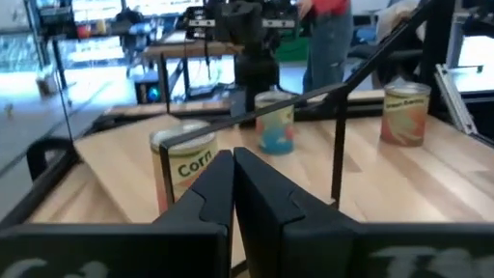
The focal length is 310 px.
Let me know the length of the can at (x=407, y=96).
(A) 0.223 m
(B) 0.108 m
B
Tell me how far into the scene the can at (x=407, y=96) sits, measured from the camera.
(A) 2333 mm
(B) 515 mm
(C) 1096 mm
B
